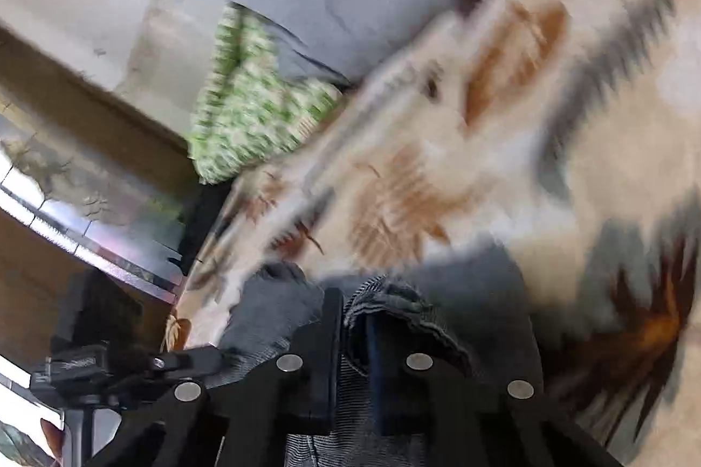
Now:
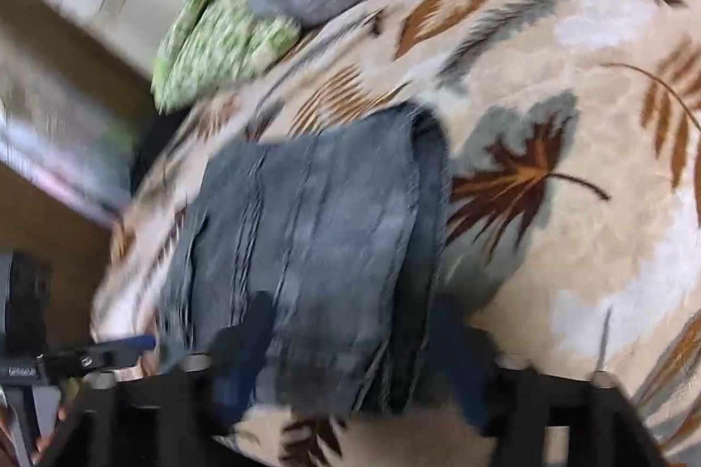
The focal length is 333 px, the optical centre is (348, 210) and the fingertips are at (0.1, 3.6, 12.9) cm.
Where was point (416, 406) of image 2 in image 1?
out of view
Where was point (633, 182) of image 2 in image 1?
out of view
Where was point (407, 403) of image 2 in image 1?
out of view
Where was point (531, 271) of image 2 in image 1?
[649, 462]
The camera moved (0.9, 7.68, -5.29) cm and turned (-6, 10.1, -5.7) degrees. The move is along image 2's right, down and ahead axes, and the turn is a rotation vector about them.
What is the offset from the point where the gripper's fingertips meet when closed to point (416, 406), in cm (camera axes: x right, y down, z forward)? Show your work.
In image 1: out of view, so can't triangulate
Depth by eye ≈ 14.5 cm
Right of the camera ≈ 3.4 cm
Down from the camera ≈ 10.0 cm
Offset = (right, down, depth) − fingertips = (3.4, 10.0, 14.5) − (0.1, 3.6, 12.9) = (3.3, 6.4, 1.6) cm
Would the fingertips close on that exact spot? no
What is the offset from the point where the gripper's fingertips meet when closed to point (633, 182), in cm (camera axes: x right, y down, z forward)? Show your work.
In image 1: out of view, so can't triangulate
Depth by eye ≈ 12.5 cm
Right of the camera ≈ 14.9 cm
Down from the camera ≈ -1.5 cm
Offset = (right, down, depth) − fingertips = (14.9, -1.5, 12.5) − (0.1, 3.6, 12.9) = (14.8, -5.1, -0.4) cm
Would the fingertips close on that exact spot? no
